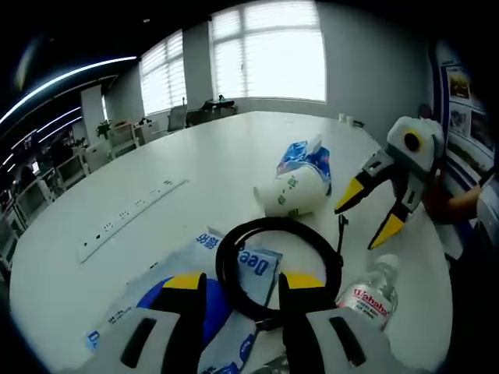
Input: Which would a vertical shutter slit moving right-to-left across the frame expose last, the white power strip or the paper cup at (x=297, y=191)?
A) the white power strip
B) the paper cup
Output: A
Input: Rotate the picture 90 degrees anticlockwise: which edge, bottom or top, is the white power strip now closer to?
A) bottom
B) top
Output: A
